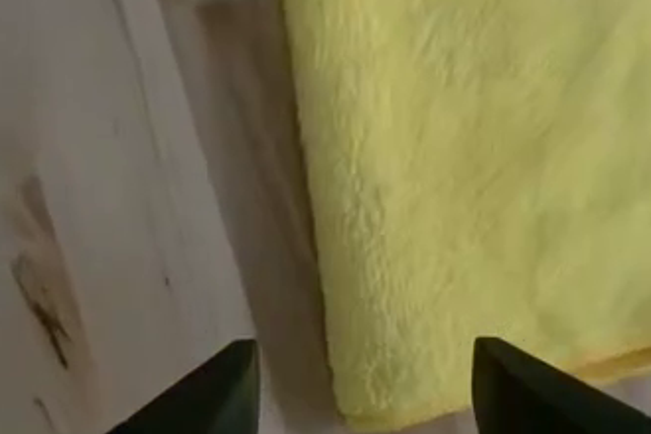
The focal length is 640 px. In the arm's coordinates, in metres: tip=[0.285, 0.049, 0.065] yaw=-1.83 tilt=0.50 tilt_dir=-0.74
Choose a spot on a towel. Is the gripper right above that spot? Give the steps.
Towel: pixel (496, 38)
Where the gripper would land: (280, 341)
Gap right in the picture ≈ 0.073 m
Gap up in the picture ≈ 0.099 m
Picture right, in the arm's axes = (cos(yaw), sin(yaw)) = (cos(-1.83), sin(-1.83)) = (-0.256, -0.967)
Picture up, in the arm's axes = (-sin(yaw), cos(yaw)) = (0.967, -0.256)
Move = gap right × picture right + gap up × picture up = 0.073 × (-0.256, -0.967) + 0.099 × (0.967, -0.256) = (0.077, -0.096) m
New position = tip + move = (0.285, 0.049) + (0.077, -0.096) = (0.362, -0.047) m
Length of the move = √(0.077² + (-0.096)²) = 0.123 m
Lined up (within 0.02 m)? 0.123 ≥ 0.02, so no
